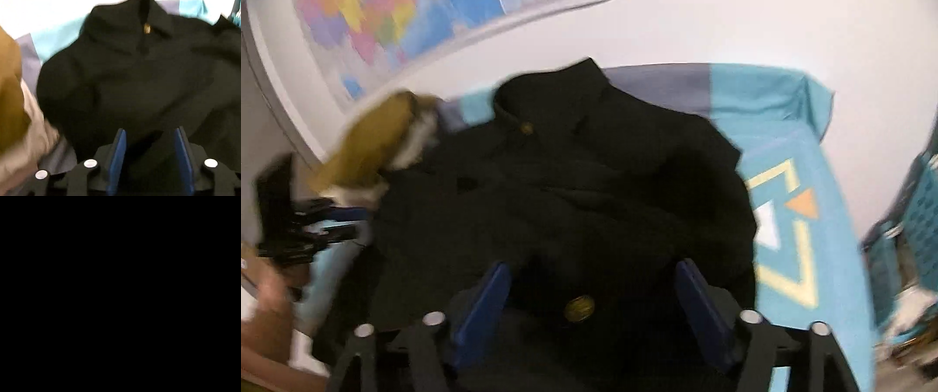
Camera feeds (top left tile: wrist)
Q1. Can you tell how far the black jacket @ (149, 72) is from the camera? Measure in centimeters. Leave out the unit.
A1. 23.4

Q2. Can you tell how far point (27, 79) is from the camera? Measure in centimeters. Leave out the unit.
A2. 29.2

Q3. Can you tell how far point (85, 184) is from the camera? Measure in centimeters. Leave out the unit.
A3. 6.5

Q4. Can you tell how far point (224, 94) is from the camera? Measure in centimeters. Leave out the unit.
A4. 19.9

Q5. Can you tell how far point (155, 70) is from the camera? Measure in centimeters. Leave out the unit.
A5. 23.6

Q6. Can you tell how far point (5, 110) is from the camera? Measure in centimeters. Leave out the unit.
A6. 13.7

